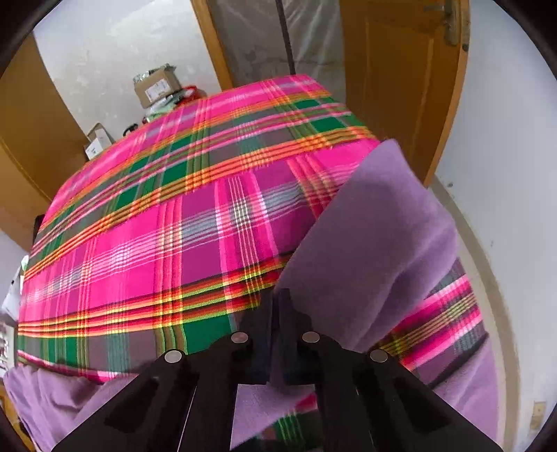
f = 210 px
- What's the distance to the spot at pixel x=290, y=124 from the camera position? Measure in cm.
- Around 24.1cm.
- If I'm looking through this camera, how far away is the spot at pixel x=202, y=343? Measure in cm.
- Around 12.8cm.
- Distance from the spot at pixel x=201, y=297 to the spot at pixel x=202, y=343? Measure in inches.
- Around 1.4in.
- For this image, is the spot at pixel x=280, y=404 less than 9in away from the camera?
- Yes.
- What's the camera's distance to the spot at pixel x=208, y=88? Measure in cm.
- Around 90.9cm.
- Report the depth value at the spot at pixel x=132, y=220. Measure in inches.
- Around 8.1in.
